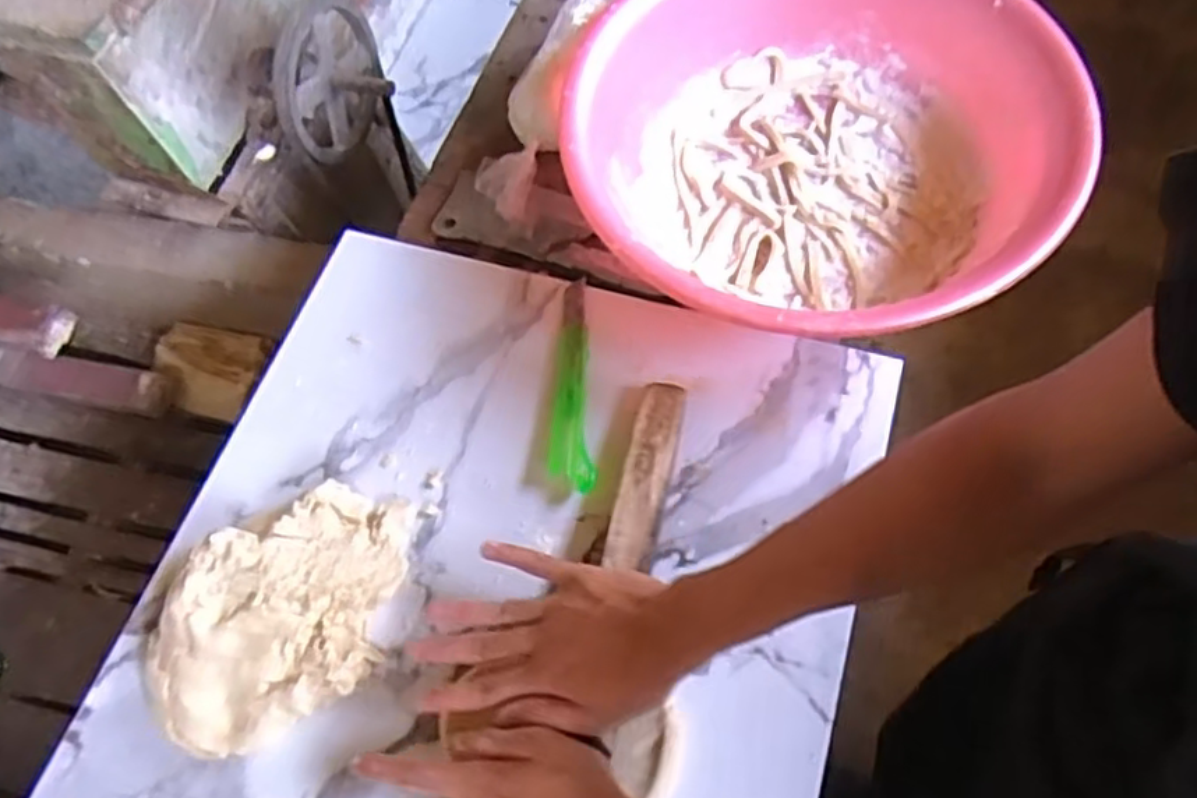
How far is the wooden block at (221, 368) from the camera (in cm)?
113.0
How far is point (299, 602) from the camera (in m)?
0.585
